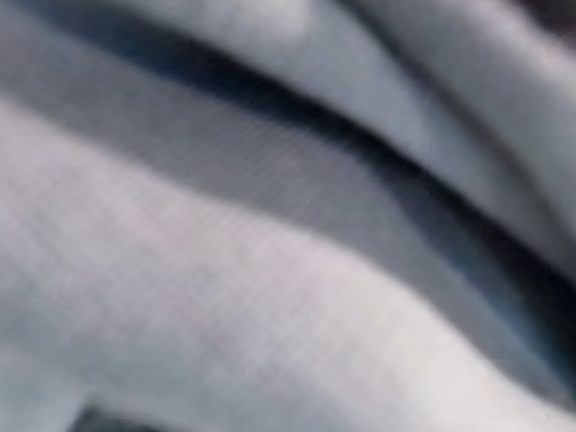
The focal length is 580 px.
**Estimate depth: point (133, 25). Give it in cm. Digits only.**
5.3

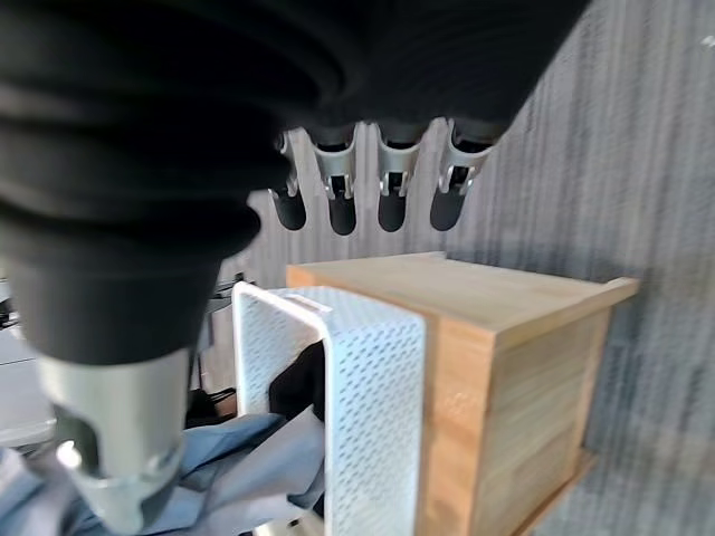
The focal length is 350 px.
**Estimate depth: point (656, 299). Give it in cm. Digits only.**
53.9

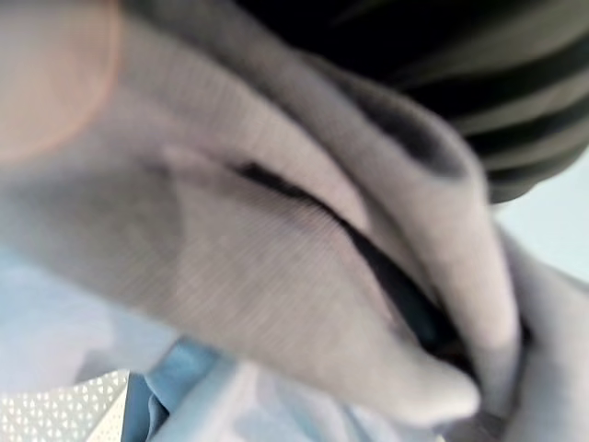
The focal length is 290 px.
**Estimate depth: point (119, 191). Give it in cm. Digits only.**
4.8

